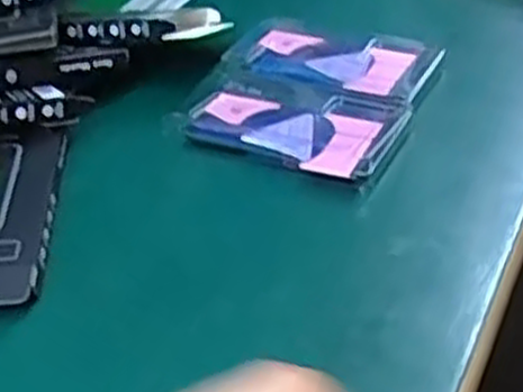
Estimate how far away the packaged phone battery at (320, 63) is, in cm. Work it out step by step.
Edge pixels: (237, 41), (432, 76)
Actual size ≈ 12.8 cm
Size in the image = √((432 − 237)² + (76 − 41)²) = 198 px
Focal length ≈ 900 px
Distance from the camera = focal length × actual size ÷ size in the image = 900 × 12.8 ÷ 198 = 58.2 cm
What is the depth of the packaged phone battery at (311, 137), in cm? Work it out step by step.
Edge pixels: (189, 106), (396, 150)
Actual size ≈ 12.2 cm
Size in the image = √((396 − 189)² + (150 − 106)²) = 212 px
Distance from the camera = focal length × actual size ÷ size in the image = 900 × 12.2 ÷ 212 = 51.8 cm
